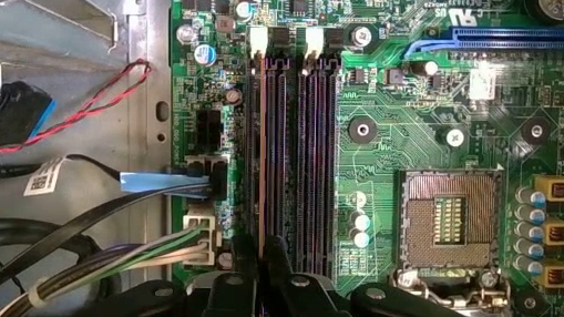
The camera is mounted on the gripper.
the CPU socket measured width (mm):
42
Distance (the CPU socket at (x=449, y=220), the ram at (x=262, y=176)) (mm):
84
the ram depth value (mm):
172
